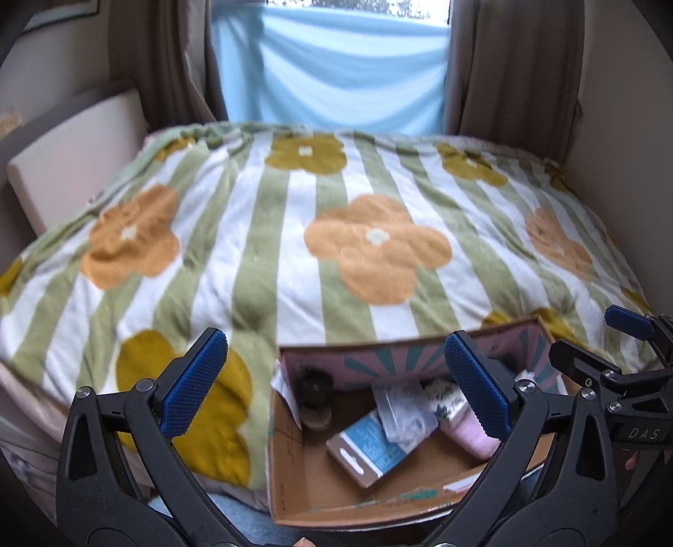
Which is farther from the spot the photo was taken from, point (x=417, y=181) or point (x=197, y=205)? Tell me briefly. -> Point (x=417, y=181), I'd say.
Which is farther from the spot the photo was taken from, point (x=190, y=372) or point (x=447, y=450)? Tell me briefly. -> Point (x=447, y=450), I'd say.
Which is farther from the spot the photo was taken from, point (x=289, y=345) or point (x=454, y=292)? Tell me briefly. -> Point (x=454, y=292), I'd say.
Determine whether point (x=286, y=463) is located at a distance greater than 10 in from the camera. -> no
